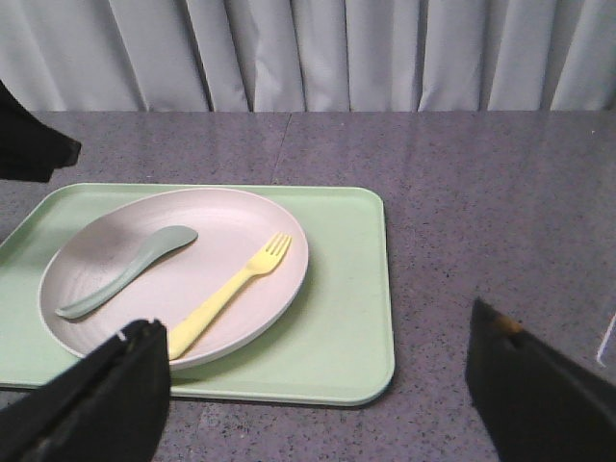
<question>In the actual world, the spot at column 297, row 402 is how far from the spot at column 429, row 168? A rough figure will do.</question>
<answer>Approximately 35 centimetres.</answer>
<question>depth of the spot at column 85, row 423
A rough figure will do.</question>
<answer>Approximately 8 centimetres.</answer>
<question>How much is the distance from the spot at column 272, row 375 to the spot at column 85, row 423? A rough figure will do.</question>
<answer>Approximately 28 centimetres.</answer>
<question>Along the viewing direction, how far away is the spot at column 150, row 258? A rough figure will do.</question>
<answer>Approximately 44 centimetres.</answer>
<question>please estimate depth for the spot at column 182, row 149
A rough figure will do.</question>
<answer>Approximately 65 centimetres.</answer>
<question>The spot at column 150, row 258 to the spot at column 294, row 354, how far? A rough figure will do.</question>
<answer>Approximately 17 centimetres.</answer>
<question>What's the depth of the spot at column 294, row 354 in this frame? A rough figure will do.</question>
<answer>Approximately 36 centimetres.</answer>
<question>Find the depth of the spot at column 297, row 402. A rough figure will do.</question>
<answer>Approximately 33 centimetres.</answer>
